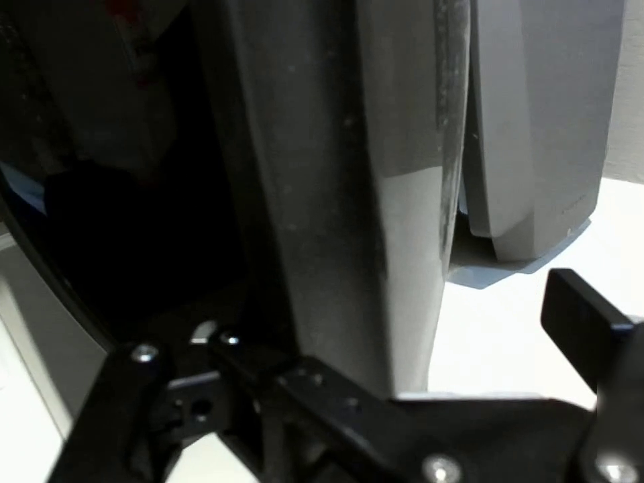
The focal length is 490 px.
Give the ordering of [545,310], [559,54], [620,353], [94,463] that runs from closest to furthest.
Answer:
1. [94,463]
2. [620,353]
3. [545,310]
4. [559,54]

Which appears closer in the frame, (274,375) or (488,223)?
(274,375)

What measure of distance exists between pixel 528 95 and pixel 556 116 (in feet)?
0.17

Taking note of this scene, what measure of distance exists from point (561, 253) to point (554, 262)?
1.8cm

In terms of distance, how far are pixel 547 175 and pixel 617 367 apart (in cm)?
34.2

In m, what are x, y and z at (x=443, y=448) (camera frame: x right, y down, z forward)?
(0.018, 0.031, 0.073)

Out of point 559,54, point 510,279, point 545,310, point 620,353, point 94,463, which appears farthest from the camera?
point 510,279

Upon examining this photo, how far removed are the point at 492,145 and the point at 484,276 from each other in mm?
139

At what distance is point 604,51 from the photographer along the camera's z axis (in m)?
0.42

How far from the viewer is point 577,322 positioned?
0.462ft

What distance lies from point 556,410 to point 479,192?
0.30 metres

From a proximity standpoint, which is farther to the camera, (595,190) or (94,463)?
(595,190)

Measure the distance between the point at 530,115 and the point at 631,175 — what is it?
0.28 m

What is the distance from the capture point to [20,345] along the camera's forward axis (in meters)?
0.44

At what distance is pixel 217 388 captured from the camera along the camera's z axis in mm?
113

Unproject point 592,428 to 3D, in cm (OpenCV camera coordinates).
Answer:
(4.2, 2.9, 7.7)

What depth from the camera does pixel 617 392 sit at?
0.293 ft

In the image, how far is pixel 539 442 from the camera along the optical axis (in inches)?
3.36

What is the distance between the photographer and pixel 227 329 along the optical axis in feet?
0.38

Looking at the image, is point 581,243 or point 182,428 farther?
point 581,243

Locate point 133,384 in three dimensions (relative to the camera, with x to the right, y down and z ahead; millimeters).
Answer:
(-37, 28, 97)

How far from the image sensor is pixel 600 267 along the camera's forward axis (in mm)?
445

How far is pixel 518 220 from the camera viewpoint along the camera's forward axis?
403 millimetres
